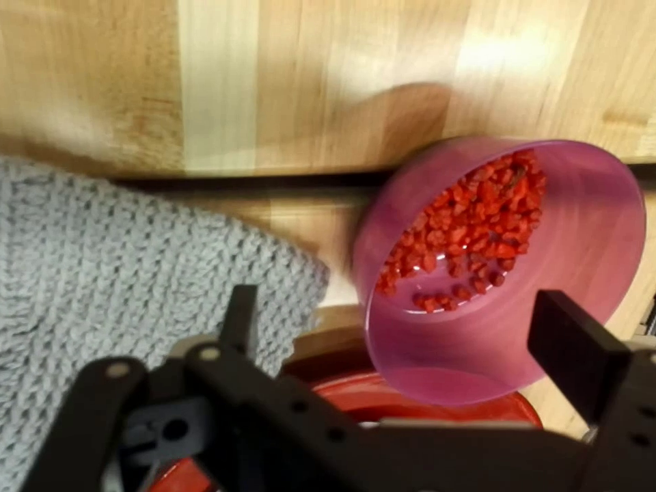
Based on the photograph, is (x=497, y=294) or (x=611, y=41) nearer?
(x=611, y=41)

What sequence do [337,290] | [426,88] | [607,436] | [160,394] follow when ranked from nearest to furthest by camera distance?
[607,436] → [160,394] → [426,88] → [337,290]

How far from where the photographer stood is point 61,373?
190 millimetres

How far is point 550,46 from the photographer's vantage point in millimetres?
206

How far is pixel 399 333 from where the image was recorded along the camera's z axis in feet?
0.801

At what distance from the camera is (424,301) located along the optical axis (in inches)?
9.64

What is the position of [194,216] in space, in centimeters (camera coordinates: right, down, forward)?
(-4.9, -1.1, 18.1)

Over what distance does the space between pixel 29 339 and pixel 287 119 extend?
12.7cm

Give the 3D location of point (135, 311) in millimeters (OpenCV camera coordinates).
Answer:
(-74, 26, 190)

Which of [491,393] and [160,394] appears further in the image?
[491,393]

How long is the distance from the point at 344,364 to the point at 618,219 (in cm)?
14.1

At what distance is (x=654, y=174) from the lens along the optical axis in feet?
0.886

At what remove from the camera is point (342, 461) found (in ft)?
0.250

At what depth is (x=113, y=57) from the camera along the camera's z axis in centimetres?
16.1

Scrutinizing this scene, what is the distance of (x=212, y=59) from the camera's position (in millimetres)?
171

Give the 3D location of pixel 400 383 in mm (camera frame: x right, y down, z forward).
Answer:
(32, 61, 225)

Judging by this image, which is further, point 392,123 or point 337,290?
point 337,290

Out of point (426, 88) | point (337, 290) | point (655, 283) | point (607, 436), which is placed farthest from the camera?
point (655, 283)

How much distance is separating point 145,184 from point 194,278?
0.041 m

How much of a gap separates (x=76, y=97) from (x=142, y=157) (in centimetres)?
2.9

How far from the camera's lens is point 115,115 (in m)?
0.170

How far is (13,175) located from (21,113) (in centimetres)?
2.2

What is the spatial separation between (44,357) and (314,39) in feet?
0.508
